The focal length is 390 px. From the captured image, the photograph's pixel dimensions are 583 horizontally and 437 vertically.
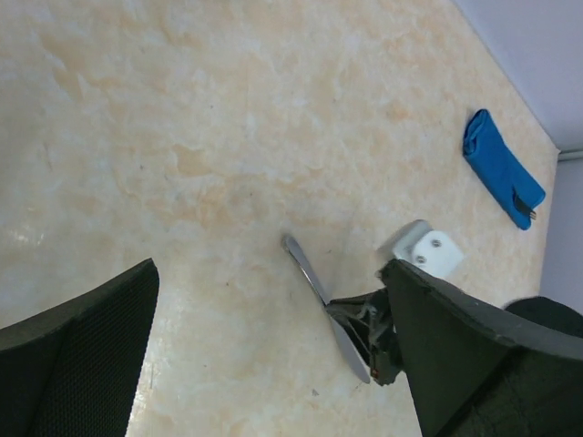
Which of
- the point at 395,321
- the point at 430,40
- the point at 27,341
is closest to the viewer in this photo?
the point at 27,341

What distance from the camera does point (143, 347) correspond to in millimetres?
130

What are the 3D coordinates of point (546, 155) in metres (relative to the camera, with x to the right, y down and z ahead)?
(0.546, -0.136, 0.864)

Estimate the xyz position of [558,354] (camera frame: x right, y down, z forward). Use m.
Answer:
(0.043, 0.022, 0.064)

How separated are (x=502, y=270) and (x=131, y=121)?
2.202ft

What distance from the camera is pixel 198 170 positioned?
35.5 cm

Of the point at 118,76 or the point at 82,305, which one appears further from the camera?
the point at 118,76

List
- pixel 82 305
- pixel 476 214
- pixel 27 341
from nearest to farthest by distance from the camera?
pixel 27 341 < pixel 82 305 < pixel 476 214

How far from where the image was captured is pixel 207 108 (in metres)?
0.36

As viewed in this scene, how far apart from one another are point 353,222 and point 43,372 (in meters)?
0.43

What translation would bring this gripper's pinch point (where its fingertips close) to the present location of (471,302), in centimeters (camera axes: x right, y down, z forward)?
(5.3, 0.2, -4.6)

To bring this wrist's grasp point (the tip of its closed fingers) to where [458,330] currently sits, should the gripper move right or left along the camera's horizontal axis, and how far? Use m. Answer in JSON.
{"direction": "right", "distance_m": 0.046}

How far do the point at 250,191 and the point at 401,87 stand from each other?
293 mm

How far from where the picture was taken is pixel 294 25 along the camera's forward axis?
17.02 inches

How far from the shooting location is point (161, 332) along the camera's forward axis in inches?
12.98

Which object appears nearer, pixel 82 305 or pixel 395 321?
pixel 82 305

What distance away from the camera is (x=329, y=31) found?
18.30 inches

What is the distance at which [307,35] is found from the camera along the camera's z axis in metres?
0.44

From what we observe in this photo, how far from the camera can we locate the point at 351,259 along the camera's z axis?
1.564 feet

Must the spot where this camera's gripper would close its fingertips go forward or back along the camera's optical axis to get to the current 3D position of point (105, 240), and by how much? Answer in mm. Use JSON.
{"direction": "forward", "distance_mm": 154}

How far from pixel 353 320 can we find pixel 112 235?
0.23 meters

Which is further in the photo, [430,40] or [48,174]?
[430,40]

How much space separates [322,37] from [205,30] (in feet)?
0.50

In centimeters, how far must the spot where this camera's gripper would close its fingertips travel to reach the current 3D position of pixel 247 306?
24.7

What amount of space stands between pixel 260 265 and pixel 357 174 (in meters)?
0.18

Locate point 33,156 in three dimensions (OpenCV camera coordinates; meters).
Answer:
(-0.187, -0.045, 0.274)

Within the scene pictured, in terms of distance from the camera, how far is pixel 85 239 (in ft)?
0.97
